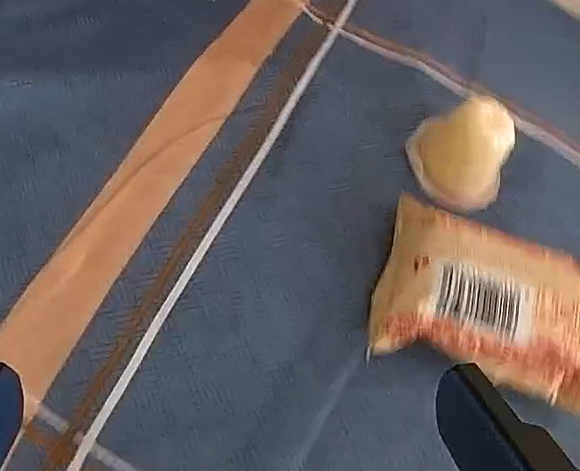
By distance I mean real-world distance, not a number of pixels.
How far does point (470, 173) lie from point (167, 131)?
0.418 ft

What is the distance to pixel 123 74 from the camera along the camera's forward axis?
0.711 ft

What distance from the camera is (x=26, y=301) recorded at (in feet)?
0.542

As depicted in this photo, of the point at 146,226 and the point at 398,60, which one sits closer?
the point at 146,226

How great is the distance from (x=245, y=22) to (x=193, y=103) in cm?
6.1

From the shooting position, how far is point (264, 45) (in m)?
0.244

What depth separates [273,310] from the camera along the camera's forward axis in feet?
0.617

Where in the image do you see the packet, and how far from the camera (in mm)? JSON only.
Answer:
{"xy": [487, 309], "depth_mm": 173}

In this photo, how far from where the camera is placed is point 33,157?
7.45 inches

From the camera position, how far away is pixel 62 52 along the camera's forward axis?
216 millimetres

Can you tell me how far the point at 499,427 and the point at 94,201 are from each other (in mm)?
156

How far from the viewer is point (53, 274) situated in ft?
0.565

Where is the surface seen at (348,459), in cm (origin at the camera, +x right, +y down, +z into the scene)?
(2.1, 7.5, 17.1)

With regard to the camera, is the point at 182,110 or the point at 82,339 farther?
the point at 182,110

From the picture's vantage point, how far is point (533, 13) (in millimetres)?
328

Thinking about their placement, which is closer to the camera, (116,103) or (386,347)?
(386,347)

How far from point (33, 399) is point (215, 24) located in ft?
0.608

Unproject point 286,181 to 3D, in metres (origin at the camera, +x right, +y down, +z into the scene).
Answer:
(-0.001, -0.021, 0.213)
